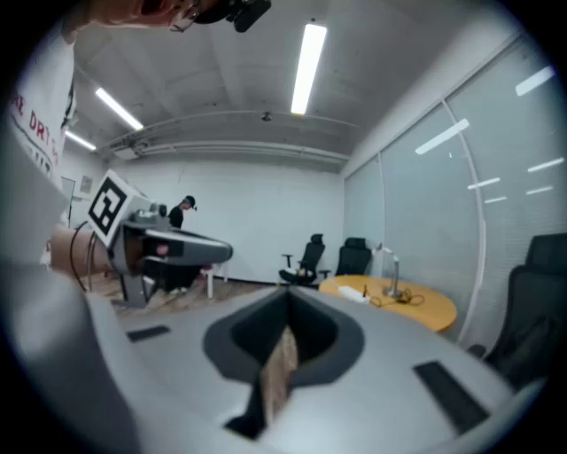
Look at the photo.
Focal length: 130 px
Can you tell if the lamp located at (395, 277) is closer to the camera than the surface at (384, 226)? yes
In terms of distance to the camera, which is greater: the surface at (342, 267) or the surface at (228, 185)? the surface at (228, 185)
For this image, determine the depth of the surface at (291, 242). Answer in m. 2.66 meters
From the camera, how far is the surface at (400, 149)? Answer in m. 1.17 meters
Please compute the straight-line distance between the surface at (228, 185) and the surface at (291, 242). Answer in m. 1.84 meters
